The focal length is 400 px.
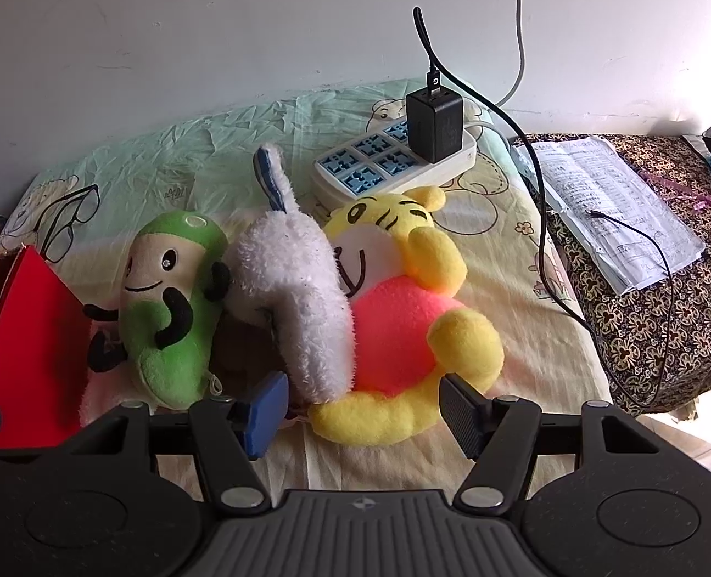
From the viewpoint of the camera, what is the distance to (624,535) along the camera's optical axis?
4.1 cm

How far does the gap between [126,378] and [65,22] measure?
1.822 ft

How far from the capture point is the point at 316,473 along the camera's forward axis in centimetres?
25.9

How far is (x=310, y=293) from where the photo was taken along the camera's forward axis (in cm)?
21.7

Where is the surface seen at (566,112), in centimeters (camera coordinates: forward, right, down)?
(61.0, 37.3, -31.1)

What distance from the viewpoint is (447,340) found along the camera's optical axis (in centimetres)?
20.1

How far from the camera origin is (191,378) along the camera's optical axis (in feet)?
0.750

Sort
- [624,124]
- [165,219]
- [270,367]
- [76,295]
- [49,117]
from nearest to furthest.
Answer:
[165,219]
[270,367]
[76,295]
[49,117]
[624,124]

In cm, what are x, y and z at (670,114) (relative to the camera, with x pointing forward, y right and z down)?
(59.4, 64.0, -35.1)

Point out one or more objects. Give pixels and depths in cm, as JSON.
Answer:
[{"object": "yellow tiger plush", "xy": [404, 328], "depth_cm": 23.8}, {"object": "black charger", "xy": [435, 125], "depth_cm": 33.9}, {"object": "power strip", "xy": [393, 158], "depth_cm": 39.0}]

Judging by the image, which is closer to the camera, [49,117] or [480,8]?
[480,8]

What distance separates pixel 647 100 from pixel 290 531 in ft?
2.843

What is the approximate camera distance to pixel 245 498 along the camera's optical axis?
0.186 ft

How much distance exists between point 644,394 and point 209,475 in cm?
49.6

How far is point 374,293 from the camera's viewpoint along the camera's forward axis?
25.5cm

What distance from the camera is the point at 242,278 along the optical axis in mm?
221

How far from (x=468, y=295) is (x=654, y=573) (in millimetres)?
300

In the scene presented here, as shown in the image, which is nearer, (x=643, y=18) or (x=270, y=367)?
(x=270, y=367)
